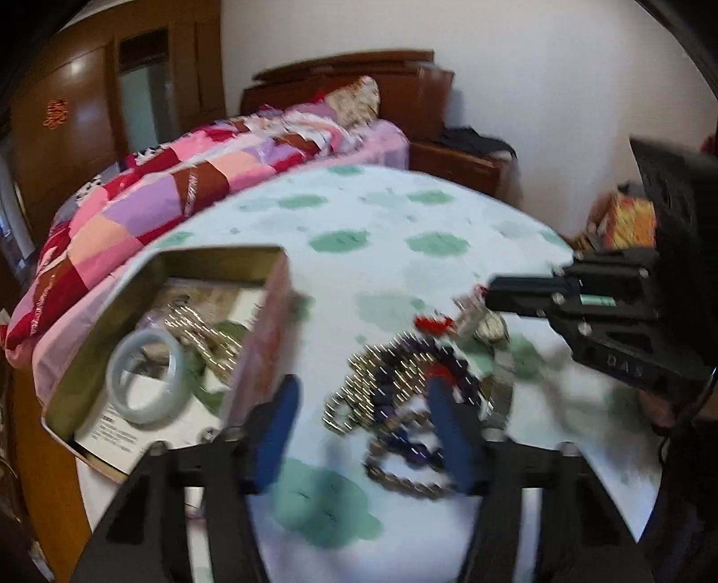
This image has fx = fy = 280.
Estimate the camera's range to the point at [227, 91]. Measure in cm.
225.0 cm.

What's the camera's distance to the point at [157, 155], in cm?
Close to 75.8 cm.

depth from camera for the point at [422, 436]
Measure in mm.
Close to 148 mm.

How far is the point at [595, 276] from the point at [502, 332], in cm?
They're about 8.7 cm apart.

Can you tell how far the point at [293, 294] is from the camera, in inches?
Roughly 9.2 in.

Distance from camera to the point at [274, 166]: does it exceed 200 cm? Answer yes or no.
no

